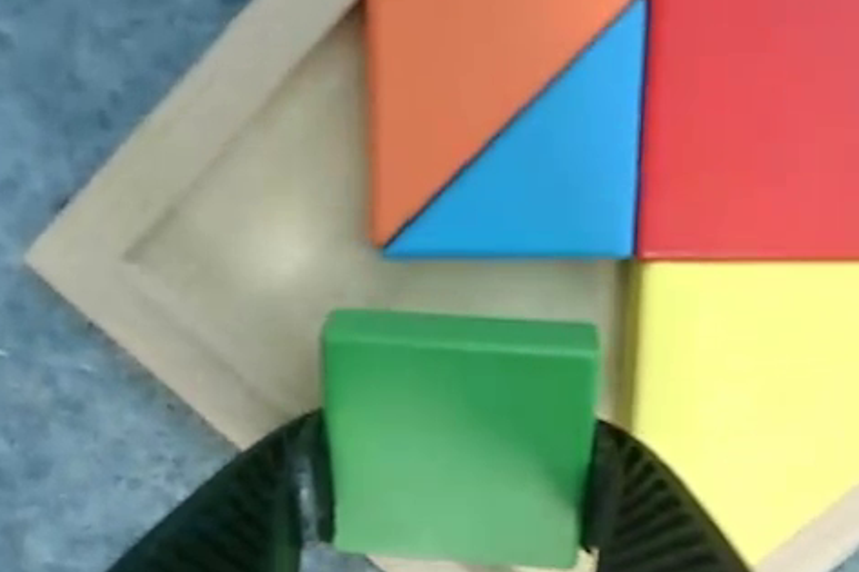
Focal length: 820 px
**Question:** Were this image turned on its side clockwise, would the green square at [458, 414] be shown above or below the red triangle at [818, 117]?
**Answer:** Above

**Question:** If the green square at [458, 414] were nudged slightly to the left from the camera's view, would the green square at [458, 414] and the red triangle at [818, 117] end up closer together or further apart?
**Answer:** Further apart

